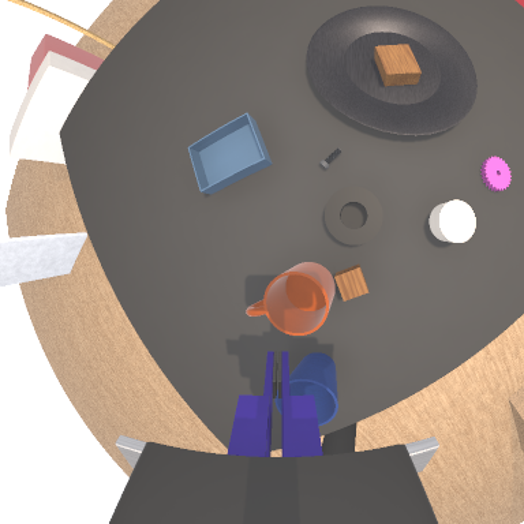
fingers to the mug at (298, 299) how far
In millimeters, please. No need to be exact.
approx. 174 millimeters
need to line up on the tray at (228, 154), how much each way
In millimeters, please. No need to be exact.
left 73 millimeters and up 163 millimeters
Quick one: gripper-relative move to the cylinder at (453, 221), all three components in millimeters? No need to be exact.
right 188 millimeters, up 83 millimeters and forward 98 millimeters
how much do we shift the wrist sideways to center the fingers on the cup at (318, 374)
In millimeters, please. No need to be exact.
right 43 millimeters
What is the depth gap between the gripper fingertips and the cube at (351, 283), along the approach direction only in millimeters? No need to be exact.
approx. 130 millimeters
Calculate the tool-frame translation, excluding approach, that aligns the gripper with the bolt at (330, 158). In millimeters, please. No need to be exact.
right 62 millimeters and up 149 millimeters
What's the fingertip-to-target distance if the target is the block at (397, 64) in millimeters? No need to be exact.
approx. 344 millimeters
